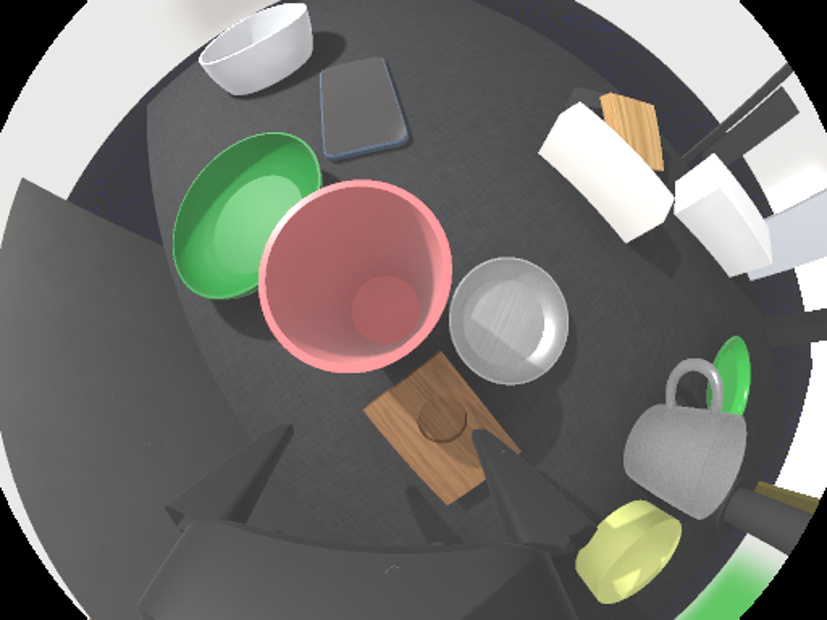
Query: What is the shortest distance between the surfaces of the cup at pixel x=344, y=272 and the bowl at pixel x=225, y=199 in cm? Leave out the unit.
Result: 3.3
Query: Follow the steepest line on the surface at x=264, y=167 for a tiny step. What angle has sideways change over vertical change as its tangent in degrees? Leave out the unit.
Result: 56
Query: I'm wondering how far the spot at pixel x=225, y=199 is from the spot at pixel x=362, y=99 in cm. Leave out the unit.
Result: 16.2
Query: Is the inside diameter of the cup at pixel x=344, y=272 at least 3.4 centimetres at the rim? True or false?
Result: true
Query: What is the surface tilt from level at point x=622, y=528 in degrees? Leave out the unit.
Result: 90
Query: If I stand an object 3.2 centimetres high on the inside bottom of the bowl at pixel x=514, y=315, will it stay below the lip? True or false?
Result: false
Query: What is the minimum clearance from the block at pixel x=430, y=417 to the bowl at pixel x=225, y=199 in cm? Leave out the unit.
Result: 10.3
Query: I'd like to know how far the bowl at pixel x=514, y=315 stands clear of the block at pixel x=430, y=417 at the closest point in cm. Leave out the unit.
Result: 0.7
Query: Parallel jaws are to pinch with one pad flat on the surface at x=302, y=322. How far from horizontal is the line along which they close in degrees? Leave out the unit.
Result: 2
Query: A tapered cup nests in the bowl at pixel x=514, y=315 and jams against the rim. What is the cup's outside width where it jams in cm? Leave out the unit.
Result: 8.1
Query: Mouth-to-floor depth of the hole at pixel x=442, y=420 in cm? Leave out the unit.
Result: 0.7
